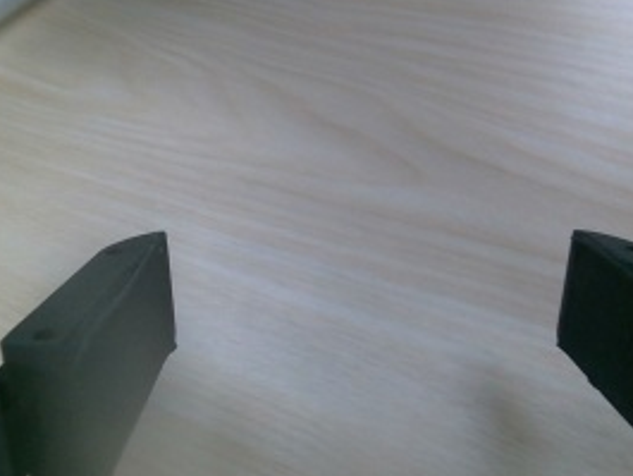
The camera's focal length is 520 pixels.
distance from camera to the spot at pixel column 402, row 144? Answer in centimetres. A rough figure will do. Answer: From the look of it, the spot at pixel column 402, row 144 is 17cm from the camera.
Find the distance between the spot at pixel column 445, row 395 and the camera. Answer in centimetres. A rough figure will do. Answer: The distance from the camera to the spot at pixel column 445, row 395 is 13cm.
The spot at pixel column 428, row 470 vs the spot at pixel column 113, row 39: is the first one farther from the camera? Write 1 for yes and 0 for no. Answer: 0
